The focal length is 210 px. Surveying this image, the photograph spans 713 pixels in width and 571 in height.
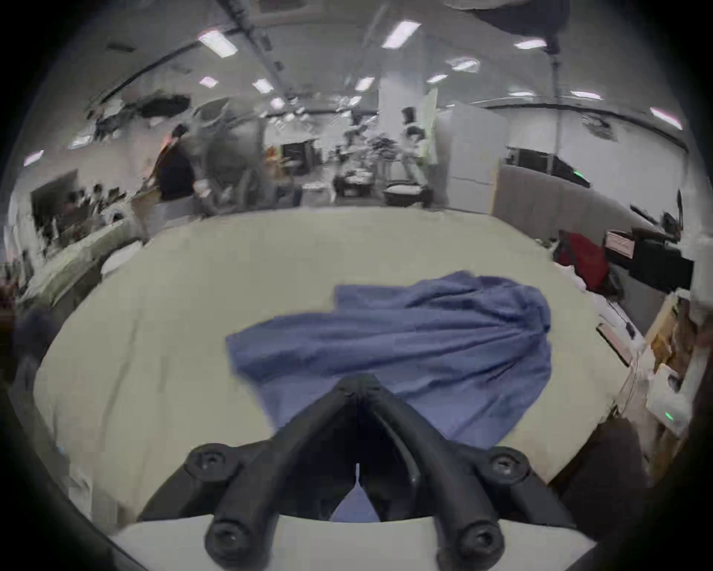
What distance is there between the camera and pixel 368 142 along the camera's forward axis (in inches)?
118.52

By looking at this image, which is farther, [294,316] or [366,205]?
[366,205]

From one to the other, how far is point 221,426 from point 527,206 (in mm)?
1359

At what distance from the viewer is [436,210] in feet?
3.521

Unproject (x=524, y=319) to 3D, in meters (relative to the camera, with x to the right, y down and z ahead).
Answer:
(0.320, 0.065, 0.321)

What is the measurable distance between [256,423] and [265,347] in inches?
4.61

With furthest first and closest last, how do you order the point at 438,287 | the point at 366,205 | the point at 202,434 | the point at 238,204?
the point at 366,205
the point at 238,204
the point at 438,287
the point at 202,434

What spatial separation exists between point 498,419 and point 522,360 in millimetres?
130

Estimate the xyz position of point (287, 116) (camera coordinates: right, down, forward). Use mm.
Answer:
(-2264, -5555, 5257)

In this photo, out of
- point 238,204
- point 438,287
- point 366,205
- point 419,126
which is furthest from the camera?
point 366,205

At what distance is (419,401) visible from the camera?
23.2cm

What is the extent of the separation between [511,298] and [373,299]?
288mm

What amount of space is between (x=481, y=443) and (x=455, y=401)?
68 millimetres

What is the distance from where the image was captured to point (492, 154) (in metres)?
2.382

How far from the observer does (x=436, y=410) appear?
0.720ft

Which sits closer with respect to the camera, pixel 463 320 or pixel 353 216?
pixel 463 320

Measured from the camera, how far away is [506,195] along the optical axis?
951mm

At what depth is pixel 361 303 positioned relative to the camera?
381 mm

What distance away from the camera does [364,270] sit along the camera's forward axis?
19.68 inches

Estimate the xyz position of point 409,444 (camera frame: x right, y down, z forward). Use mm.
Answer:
(19, 56, 61)

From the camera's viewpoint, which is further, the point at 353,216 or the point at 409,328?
the point at 353,216

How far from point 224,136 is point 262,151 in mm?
232

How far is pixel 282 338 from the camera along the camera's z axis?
12.03 inches
